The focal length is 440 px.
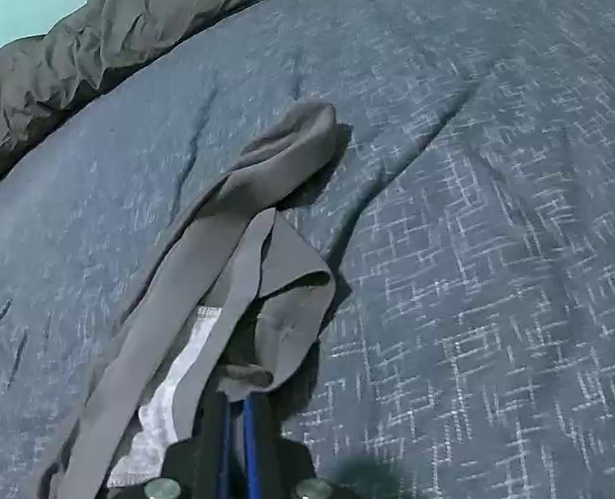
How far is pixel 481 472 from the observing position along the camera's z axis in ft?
0.412

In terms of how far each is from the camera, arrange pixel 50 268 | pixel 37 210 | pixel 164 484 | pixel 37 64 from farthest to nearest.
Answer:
pixel 37 64
pixel 37 210
pixel 50 268
pixel 164 484

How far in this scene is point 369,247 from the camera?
21.9 centimetres

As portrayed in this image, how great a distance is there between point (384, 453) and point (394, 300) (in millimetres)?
69

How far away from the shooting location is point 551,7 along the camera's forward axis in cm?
29.4

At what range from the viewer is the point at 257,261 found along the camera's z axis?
0.241 meters

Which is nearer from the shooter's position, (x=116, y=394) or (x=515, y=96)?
(x=116, y=394)

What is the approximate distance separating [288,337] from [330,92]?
230mm

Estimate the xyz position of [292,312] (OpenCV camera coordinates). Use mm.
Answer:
(-7, 31, 211)

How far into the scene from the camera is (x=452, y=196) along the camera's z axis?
0.706 feet

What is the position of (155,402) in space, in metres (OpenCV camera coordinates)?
(-0.067, 0.069, 0.178)

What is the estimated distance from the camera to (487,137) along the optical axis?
230mm

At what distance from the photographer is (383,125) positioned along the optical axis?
0.926 ft

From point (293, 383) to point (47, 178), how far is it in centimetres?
65.7

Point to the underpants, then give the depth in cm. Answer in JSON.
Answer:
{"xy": [276, 304], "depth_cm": 21.8}

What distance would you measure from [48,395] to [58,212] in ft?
1.014

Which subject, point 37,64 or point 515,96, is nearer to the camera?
point 515,96

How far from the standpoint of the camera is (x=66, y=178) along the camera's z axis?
0.574 m
